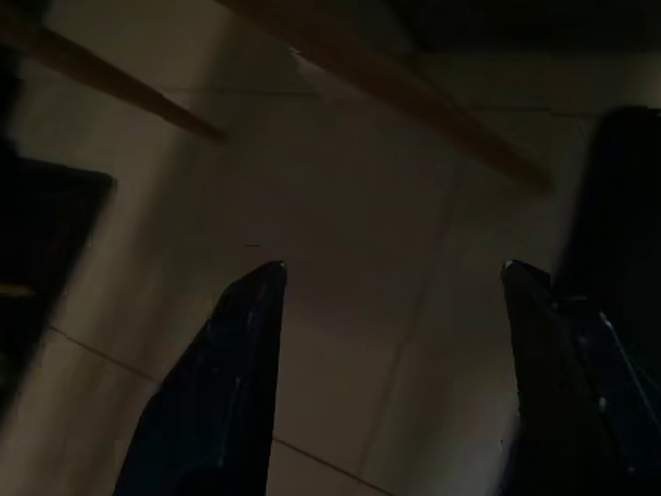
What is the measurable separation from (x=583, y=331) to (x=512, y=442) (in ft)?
2.483

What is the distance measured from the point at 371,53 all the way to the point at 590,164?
0.456m

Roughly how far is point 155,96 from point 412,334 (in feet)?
1.960

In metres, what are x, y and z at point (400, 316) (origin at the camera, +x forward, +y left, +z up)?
(0.901, -0.104, -0.102)

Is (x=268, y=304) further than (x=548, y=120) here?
No

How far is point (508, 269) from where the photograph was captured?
111 millimetres

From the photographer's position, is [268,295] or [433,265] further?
[433,265]

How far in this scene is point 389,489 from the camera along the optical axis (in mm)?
828

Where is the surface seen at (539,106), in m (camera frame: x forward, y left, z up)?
(0.901, -0.319, 0.216)

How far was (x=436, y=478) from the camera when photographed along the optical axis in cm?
80.2

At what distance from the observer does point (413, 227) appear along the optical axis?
0.937 metres

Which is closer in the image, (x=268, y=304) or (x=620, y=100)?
(x=268, y=304)

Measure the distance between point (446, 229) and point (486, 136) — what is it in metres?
0.222

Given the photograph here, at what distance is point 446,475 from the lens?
79.6 centimetres

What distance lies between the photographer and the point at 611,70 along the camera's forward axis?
0.869 meters

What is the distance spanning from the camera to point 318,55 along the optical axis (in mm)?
515

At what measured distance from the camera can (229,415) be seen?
0.073 metres

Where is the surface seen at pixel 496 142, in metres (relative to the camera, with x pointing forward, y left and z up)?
(0.730, -0.204, 0.129)

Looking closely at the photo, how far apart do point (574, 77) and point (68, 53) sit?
0.746 m

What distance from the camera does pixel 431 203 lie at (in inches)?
36.84

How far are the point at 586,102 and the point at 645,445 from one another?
906 millimetres
